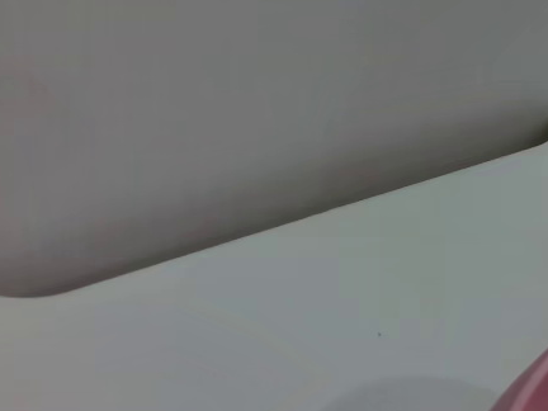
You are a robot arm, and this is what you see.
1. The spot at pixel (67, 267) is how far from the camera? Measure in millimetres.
375 mm
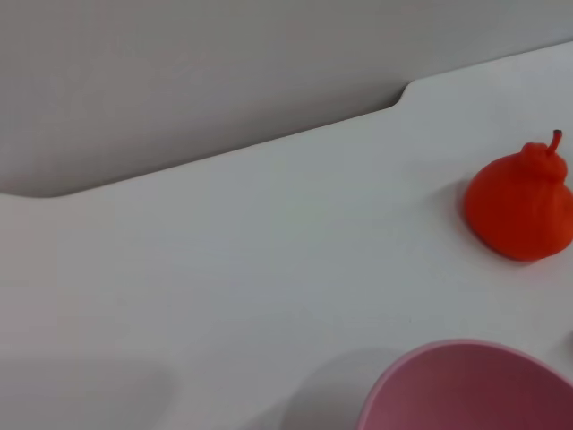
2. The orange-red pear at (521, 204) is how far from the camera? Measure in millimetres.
397 mm
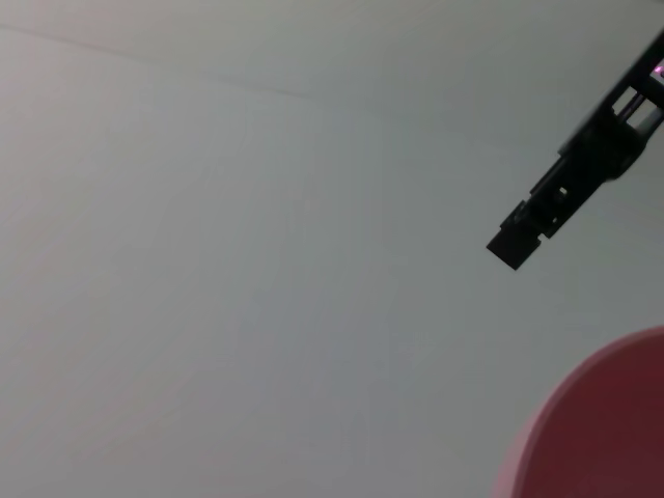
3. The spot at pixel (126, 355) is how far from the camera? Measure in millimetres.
528 mm
